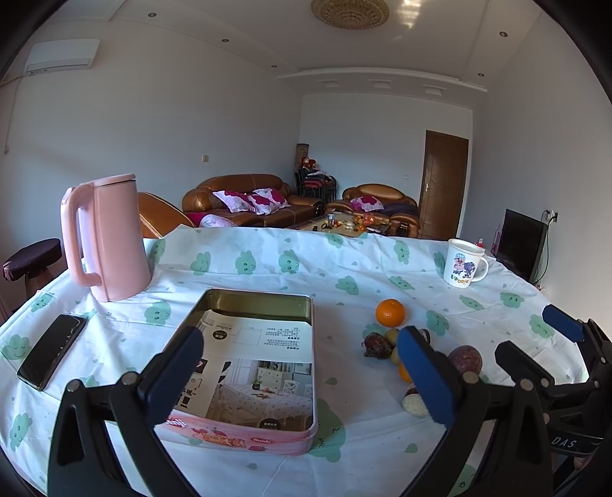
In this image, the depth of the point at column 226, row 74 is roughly 2.41 m.
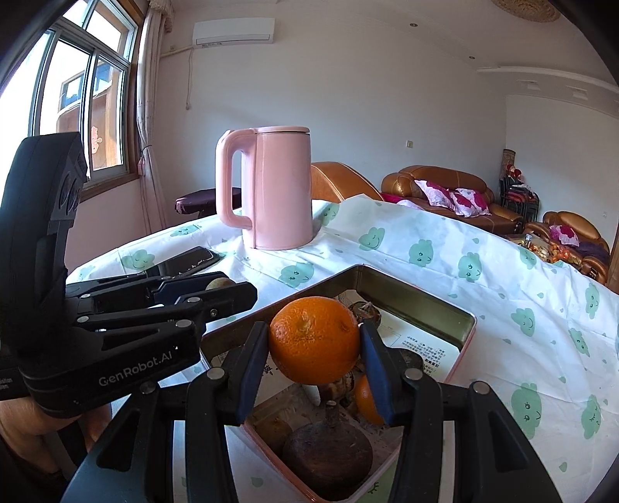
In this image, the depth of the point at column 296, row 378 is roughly 0.10 m.
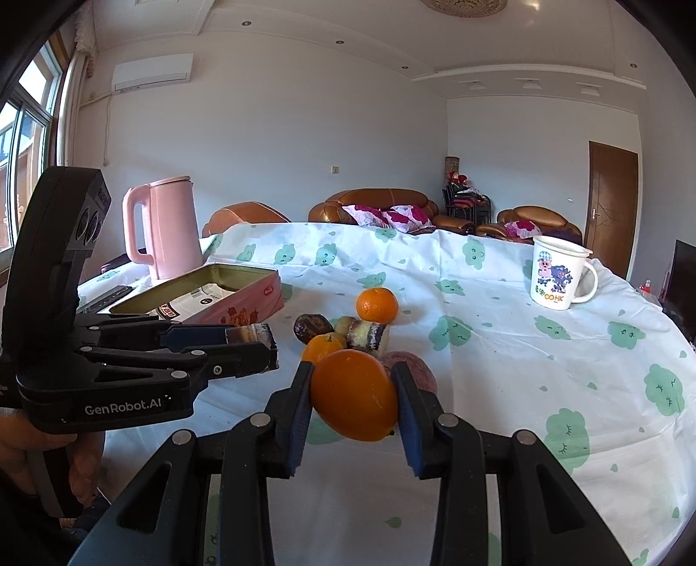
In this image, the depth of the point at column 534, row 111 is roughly 2.67 m.
